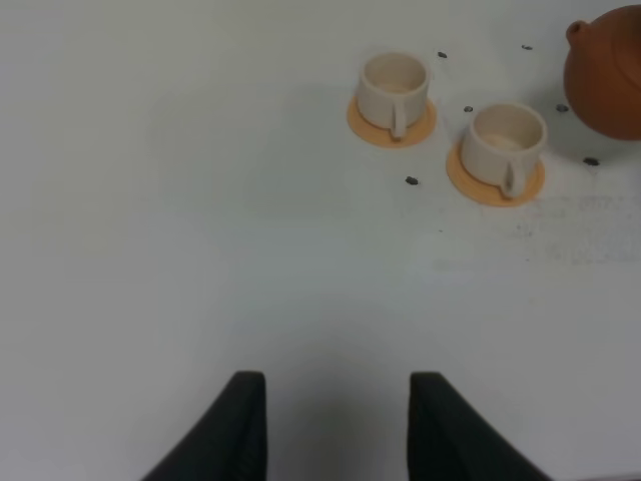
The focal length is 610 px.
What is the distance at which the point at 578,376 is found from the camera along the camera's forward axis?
0.386 m

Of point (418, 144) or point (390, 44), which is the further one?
point (390, 44)

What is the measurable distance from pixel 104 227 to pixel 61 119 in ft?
0.455

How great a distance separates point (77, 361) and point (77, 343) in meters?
0.014

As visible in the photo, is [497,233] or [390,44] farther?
[390,44]

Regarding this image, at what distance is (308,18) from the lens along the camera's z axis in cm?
63.4

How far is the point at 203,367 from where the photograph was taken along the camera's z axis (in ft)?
1.293

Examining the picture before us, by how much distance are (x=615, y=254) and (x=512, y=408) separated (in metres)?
0.152

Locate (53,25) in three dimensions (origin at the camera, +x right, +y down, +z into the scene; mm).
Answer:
(-272, -216, 630)

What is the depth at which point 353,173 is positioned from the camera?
0.501m

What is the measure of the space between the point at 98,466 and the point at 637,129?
395mm

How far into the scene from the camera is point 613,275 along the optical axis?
0.434 m

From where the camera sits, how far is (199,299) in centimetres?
42.7

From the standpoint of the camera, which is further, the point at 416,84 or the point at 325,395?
the point at 416,84

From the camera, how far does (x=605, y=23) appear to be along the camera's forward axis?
40.3cm

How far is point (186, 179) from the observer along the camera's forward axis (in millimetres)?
499

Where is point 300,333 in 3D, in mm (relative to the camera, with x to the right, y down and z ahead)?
(-12, 65, 409)

